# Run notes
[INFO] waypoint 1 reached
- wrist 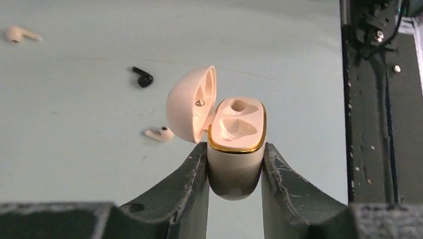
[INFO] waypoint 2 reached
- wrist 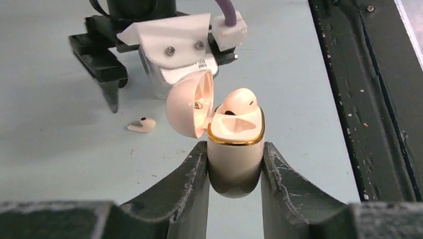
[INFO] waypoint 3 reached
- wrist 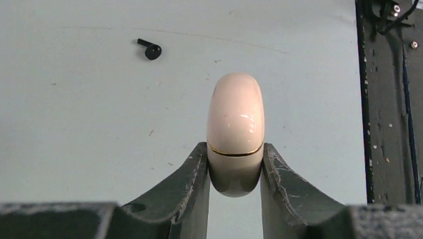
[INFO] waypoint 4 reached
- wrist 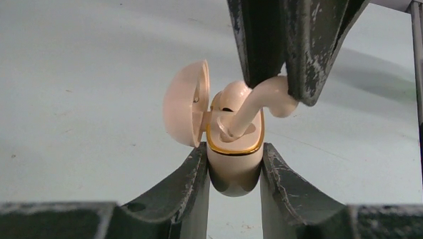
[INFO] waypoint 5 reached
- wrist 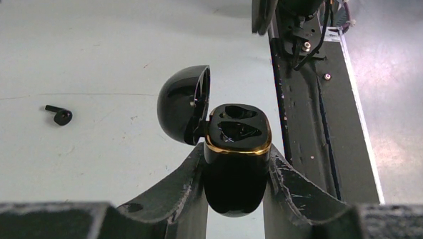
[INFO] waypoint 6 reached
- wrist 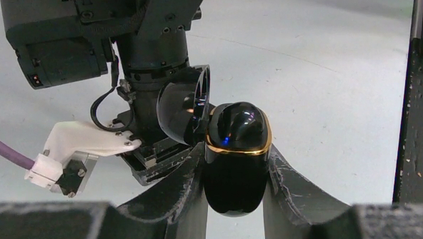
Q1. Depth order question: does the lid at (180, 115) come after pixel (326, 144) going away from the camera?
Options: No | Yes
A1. No

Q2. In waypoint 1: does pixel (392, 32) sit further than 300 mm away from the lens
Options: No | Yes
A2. Yes

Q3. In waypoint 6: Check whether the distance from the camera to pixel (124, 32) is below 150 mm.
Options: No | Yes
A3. No

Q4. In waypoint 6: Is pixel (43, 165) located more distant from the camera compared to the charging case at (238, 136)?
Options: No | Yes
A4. Yes

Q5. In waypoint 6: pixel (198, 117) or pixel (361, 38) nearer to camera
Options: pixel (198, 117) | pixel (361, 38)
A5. pixel (198, 117)

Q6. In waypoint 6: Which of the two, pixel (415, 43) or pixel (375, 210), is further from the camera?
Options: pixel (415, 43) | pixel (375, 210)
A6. pixel (415, 43)

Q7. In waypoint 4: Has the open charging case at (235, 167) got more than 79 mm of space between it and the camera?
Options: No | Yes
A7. Yes

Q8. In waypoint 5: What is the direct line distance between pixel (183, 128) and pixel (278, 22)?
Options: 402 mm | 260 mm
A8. 402 mm

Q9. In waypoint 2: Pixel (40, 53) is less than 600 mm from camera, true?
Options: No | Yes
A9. Yes

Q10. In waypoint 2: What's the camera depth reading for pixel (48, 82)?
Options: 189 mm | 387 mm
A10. 387 mm

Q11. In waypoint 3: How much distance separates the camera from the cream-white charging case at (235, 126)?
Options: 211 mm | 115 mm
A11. 115 mm

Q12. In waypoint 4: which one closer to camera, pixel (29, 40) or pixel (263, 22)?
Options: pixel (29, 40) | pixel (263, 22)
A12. pixel (263, 22)

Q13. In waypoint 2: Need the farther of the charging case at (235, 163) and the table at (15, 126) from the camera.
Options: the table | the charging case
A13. the table

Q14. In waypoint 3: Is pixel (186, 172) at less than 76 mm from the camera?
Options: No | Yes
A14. No

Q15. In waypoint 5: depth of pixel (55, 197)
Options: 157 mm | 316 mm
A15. 316 mm

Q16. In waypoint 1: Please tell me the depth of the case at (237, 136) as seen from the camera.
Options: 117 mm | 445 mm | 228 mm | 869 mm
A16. 117 mm

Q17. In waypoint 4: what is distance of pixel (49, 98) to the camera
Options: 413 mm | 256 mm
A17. 413 mm

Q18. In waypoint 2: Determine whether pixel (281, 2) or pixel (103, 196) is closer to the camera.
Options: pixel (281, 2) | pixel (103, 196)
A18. pixel (103, 196)

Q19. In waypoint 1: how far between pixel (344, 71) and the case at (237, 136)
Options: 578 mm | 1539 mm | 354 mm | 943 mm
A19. 354 mm

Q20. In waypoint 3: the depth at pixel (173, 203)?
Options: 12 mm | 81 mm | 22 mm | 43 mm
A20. 81 mm

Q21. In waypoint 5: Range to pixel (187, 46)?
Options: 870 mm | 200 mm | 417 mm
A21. 417 mm

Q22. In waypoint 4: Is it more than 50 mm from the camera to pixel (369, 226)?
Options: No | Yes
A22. No

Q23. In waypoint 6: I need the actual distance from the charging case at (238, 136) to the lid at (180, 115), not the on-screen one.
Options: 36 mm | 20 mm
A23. 20 mm

